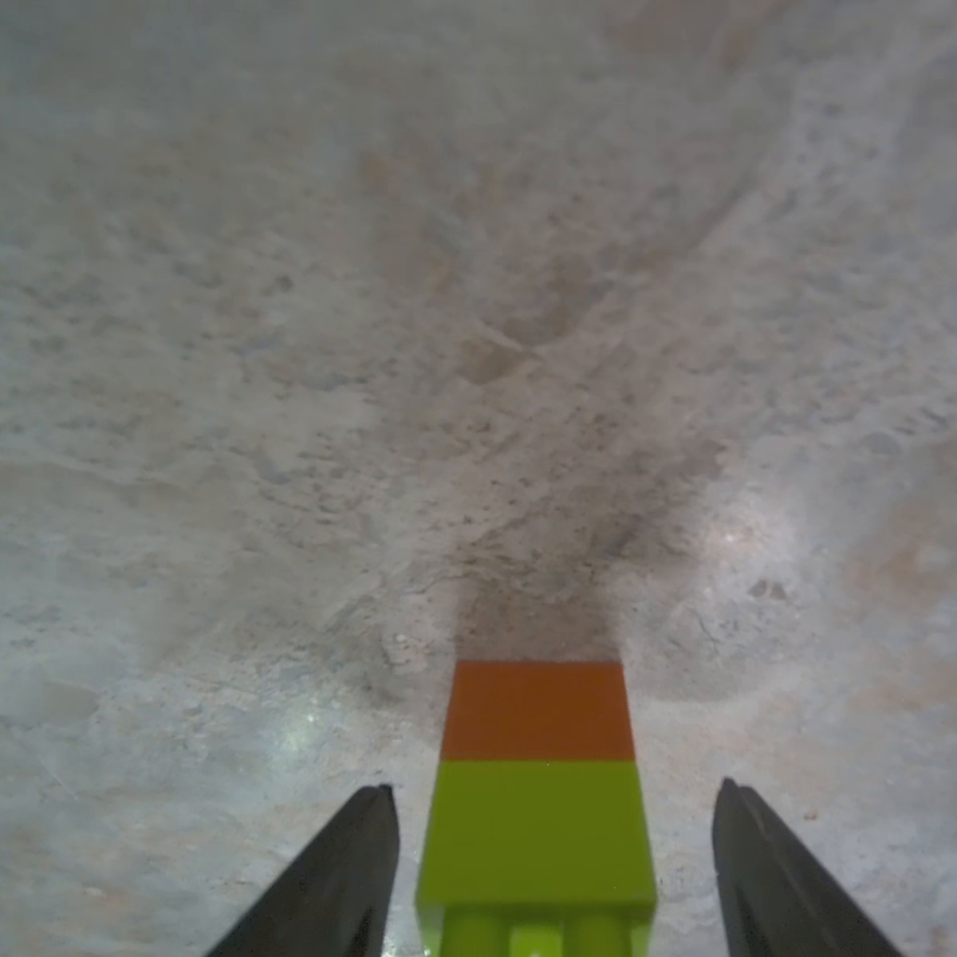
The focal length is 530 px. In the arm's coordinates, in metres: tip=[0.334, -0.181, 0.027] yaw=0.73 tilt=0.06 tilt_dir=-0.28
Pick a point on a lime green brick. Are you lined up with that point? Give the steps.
Lime green brick: at (535, 829)
Spot straight below the gripper: (555, 740)
Offset right in the image: about -0.004 m
Offset up in the image: about 0.015 m, ignoring height (the point only appears below the landing spot because of the viewpoint)
Image right, in the arm's axes = (cos(yaw), sin(yaw)) = (cos(0.73), sin(0.73)) = (0.745, 0.667)
Image up, in the arm's axes = (-sin(yaw), cos(yaw)) = (-0.667, 0.745)
Move = offset right * image right + offset up * image up = -0.004 * (0.745, 0.667) + 0.015 * (-0.667, 0.745) = (-0.013, 0.009) m
Target = tip + move = (0.334, -0.181) + (-0.013, 0.009) = (0.321, -0.172) m
Distance to move = sqrt((-0.013)^2 + 0.009^2) = 0.016 m
Lined up (within 0.02 m)? 0.016 < 0.02, so yes
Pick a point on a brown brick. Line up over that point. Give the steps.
Brown brick: at (539, 712)
Spot straight below the gripper: (555, 740)
Offset right in the image: about -0.003 m
Offset up in the image: about 0.019 m
Image right, in the arm's axes = (cos(yaw), sin(yaw)) = (cos(0.73), sin(0.73)) = (0.745, 0.667)
Image up, in the arm's axes = (-sin(yaw), cos(yaw)) = (-0.667, 0.745)
Move = offset right * image right + offset up * image up = -0.003 * (0.745, 0.667) + 0.019 * (-0.667, 0.745) = (-0.015, 0.012) m
Target = tip + move = (0.334, -0.181) + (-0.015, 0.012) = (0.319, -0.169) m
Distance to move = sqrt((-0.015)^2 + 0.012^2) = 0.019 m
Lined up before moving (within 0.02 m)? 0.019 < 0.02, so yes
